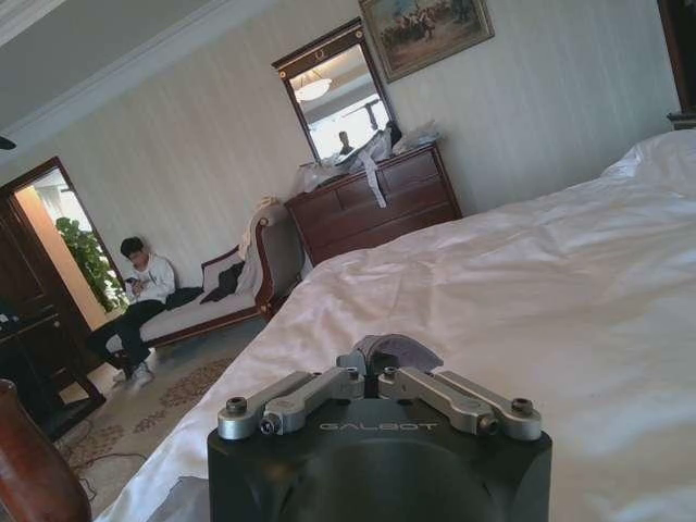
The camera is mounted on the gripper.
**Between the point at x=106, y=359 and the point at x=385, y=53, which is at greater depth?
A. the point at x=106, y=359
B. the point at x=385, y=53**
A

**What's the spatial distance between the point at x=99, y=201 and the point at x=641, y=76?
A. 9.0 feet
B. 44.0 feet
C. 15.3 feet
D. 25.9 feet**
C

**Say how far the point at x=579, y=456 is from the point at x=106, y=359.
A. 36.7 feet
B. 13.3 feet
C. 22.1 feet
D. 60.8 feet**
B

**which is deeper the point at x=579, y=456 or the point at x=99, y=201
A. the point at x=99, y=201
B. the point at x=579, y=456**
A

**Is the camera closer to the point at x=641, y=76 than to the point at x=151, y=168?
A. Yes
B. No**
A

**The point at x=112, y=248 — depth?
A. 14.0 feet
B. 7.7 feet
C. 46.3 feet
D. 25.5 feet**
A

